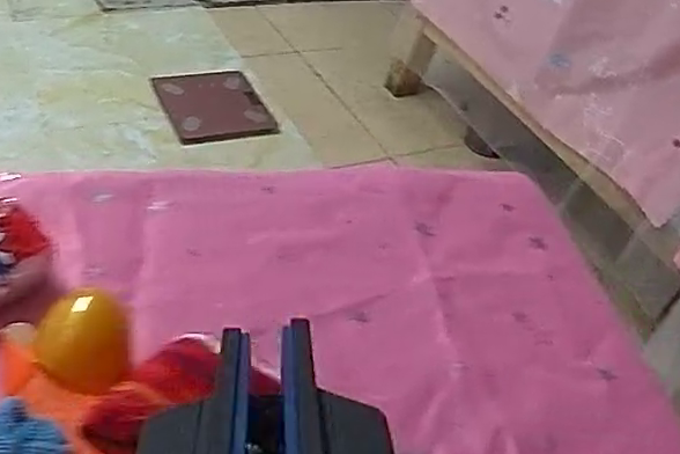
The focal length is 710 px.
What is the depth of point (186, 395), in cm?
24.2
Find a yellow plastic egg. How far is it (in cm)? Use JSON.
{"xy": [82, 343], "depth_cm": 26.0}
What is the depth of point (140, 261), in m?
0.337
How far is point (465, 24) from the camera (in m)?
1.663
